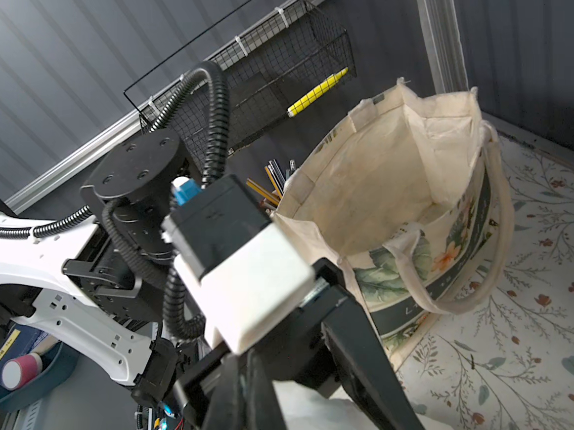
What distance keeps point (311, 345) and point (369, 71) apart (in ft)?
2.176

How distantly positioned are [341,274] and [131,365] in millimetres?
434

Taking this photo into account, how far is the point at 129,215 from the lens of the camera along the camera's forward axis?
0.177 meters

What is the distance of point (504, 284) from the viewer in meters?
0.521

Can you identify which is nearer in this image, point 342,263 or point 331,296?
point 331,296

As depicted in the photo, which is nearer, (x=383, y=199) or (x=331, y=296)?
(x=331, y=296)

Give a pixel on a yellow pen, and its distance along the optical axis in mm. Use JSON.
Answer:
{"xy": [318, 93], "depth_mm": 547}

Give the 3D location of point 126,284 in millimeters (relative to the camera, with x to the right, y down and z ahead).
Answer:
(-122, 49, 244)

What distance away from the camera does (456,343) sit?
500 millimetres

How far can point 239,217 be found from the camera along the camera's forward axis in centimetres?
10.6

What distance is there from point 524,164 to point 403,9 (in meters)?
0.350

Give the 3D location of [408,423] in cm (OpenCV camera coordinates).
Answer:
(4.6, 7.5, 14.4)

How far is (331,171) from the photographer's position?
49.8 cm

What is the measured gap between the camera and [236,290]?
9.9cm

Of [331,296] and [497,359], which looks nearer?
[331,296]

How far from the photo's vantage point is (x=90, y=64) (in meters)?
0.541

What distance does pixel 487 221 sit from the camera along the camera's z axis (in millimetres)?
458

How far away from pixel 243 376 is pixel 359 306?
0.279ft
